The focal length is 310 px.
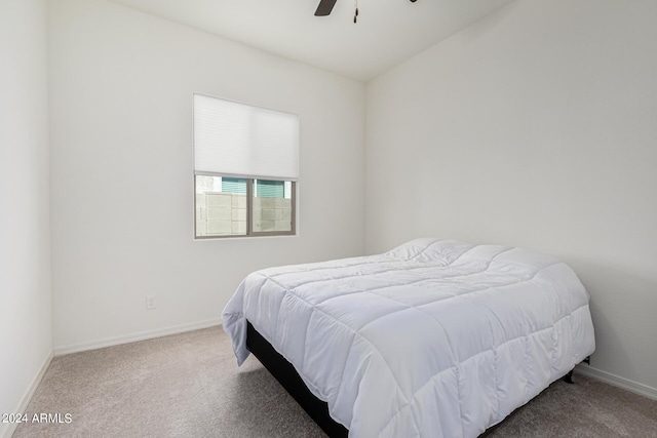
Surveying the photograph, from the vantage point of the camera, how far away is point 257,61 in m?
3.28

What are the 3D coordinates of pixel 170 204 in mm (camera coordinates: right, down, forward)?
(-1472, -134, 2855)

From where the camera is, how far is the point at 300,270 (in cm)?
215

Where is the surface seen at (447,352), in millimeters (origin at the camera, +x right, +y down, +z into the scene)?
(465, 523, 1199)

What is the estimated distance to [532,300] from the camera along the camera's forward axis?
167 cm

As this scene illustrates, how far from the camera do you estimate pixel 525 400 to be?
146cm

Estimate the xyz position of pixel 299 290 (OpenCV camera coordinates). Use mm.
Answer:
(-162, 397, 1688)

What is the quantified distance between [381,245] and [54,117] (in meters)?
3.41

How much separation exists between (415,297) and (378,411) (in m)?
0.59

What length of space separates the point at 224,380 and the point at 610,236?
2.79 m

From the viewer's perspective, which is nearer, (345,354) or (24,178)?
(345,354)

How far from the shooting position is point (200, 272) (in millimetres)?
3021

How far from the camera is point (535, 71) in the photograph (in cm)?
243

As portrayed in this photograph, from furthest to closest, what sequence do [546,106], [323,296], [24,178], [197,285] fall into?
[197,285] → [546,106] → [24,178] → [323,296]

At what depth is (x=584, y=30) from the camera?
7.14ft

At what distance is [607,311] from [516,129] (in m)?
1.50

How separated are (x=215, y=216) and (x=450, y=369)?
273 centimetres

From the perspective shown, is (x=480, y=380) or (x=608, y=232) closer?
(x=480, y=380)

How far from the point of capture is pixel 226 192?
10.8 ft

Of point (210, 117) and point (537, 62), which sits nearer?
point (537, 62)

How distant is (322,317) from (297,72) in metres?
3.06

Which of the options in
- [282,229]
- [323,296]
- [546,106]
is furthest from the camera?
[282,229]

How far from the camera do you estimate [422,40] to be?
3139 mm
